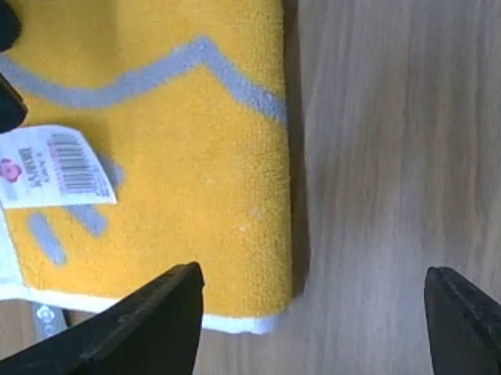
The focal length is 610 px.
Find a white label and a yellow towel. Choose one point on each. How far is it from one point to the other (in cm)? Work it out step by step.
White label: pixel (45, 164), depth ≈ 21.8 cm
Yellow towel: pixel (158, 62), depth ≈ 19.9 cm
Gap across the image ≈ 5.7 cm
Depth gap = 21.8 - 19.9 = 1.9 cm
Total distance = √(gap across the image² + depth gap²) = √(5.7² + 1.9²) = 6.0 cm
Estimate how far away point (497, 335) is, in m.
0.097
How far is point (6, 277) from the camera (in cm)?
24.0
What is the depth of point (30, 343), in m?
0.268
